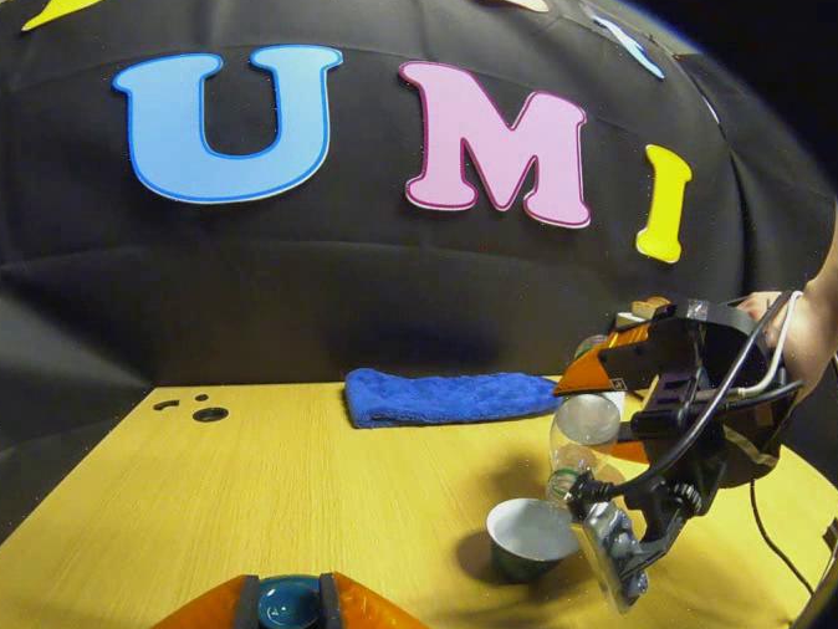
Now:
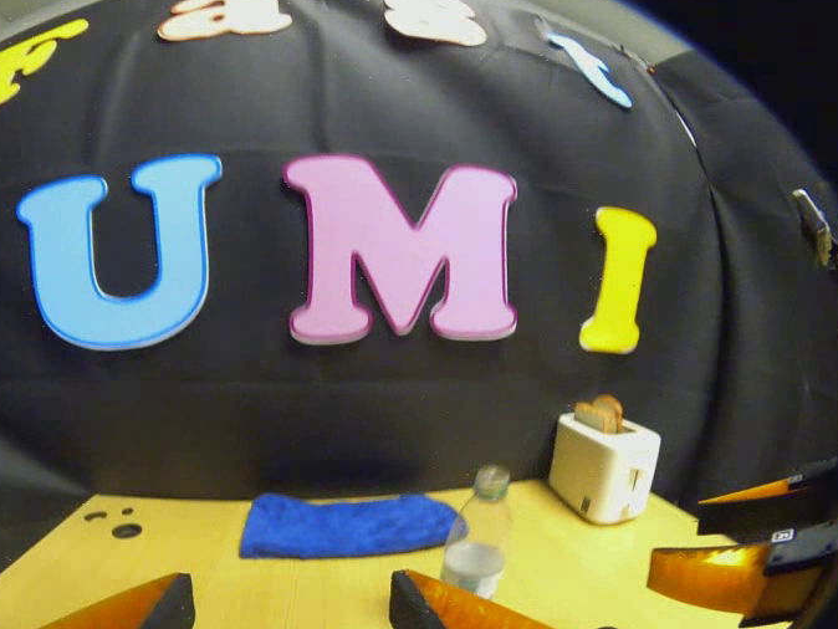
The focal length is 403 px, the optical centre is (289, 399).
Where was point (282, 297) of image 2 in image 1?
[395, 170]
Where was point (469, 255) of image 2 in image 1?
[553, 158]
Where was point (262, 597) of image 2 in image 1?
[399, 462]
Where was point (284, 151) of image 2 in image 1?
[395, 55]
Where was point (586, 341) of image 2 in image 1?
[641, 246]
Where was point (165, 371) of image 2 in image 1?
[272, 229]
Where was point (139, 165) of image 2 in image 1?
[257, 48]
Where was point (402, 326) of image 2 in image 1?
[501, 204]
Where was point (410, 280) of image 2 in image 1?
[508, 168]
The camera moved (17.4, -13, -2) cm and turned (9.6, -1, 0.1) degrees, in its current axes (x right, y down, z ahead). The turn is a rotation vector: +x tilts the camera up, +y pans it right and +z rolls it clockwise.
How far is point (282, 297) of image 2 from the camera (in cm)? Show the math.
Same point in image 1: (395, 170)
Lens distortion: too large to triangulate
Depth by eye: about 54.9 cm
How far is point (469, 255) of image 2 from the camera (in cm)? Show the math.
Same point in image 1: (553, 158)
Lens distortion: too large to triangulate
Depth by eye: about 51.3 cm
